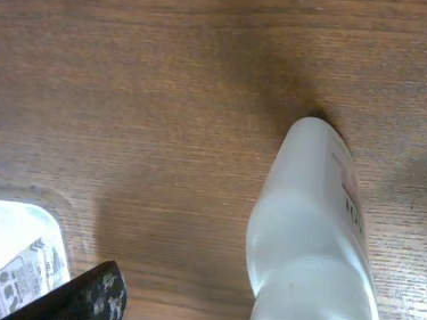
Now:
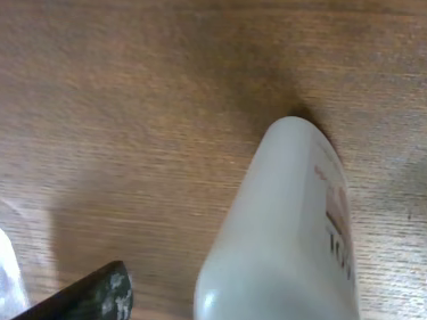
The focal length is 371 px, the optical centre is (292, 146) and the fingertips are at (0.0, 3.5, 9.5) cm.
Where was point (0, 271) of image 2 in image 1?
[53, 252]
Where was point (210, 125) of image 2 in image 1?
[240, 125]
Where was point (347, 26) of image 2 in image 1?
[358, 42]
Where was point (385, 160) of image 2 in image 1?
[390, 156]
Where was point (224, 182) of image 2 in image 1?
[251, 175]
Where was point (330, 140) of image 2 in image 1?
[343, 138]
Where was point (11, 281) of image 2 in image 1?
[60, 263]
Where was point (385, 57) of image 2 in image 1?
[389, 68]
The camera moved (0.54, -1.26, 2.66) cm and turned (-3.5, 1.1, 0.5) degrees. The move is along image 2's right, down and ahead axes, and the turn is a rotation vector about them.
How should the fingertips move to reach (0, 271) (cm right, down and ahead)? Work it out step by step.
In image 1: (53, 252)
Lens distortion: small
With the camera's turn undone = (53, 252) rotated by (3.5, -1.1, -0.5) degrees = (47, 231)
Parallax in x = 47 - 0 = 47 px
Pixels from centre = 47 - 292 = -245 px
Depth = (focal length * move right - pixels from centre * move ahead) / parallax = (371 * 0.54 - (-245) * 2.66) / 47 = (200.34 - (-651.7)) / 47 = 852.04 / 47 = 18.1 cm
Right of the camera: about -14.5 cm
Down from the camera: about 6.2 cm
Offset = (right, down, depth) - fingertips = (-14.5, 6.2, 18.1) - (0.0, 3.5, 9.5) = (-14.5, 2.7, 8.6) cm
Is that point where the fingertips would close? no
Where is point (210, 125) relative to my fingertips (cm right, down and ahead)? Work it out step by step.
In image 1: (240, 125)
Lens distortion: small
With the camera's turn undone = (240, 125) rotated by (3.5, -1.1, -0.5) degrees = (232, 103)
Parallax in x = 232 - 210 = 22 px
Pixels from centre = 232 - 292 = -60 px
Depth = (focal length * move right - pixels from centre * move ahead) / parallax = (371 * 0.54 - (-60) * 2.66) / 22 = (200.34 - (-159.6)) / 22 = 359.94 / 22 = 16.4 cm
Right of the camera = (x - centre x) * depth / focal length = (210 - 292) * 16.4 / 371 = -3.6 cm
Down from the camera = (y - centre y) * depth / focal length = (125 - 146) * 16.4 / 371 = -0.9 cm
Offset = (right, down, depth) - fingertips = (-3.6, -0.9, 16.4) - (0.0, 3.5, 9.5) = (-3.6, -4.4, 6.9) cm
Is that point where the fingertips would close? no
